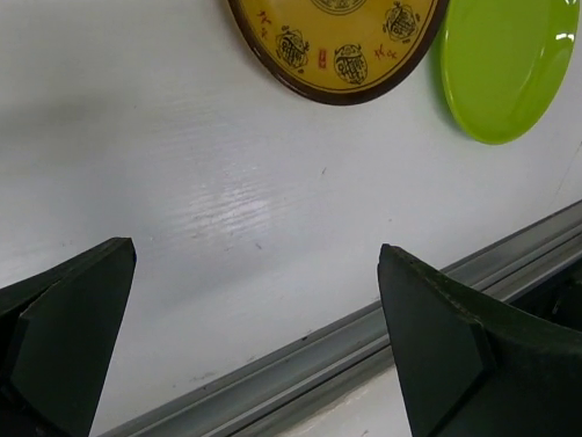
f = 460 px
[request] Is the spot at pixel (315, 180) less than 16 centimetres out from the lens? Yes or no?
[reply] no
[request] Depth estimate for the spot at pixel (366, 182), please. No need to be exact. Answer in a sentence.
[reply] The depth is 29 centimetres.
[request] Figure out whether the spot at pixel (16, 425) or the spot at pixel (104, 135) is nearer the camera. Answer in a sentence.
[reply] The closer one is the spot at pixel (16, 425).
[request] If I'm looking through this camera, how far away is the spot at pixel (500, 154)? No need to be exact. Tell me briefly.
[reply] Somewhere near 37 centimetres.
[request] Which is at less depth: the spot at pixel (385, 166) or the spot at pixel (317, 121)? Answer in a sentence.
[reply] The spot at pixel (317, 121) is nearer.
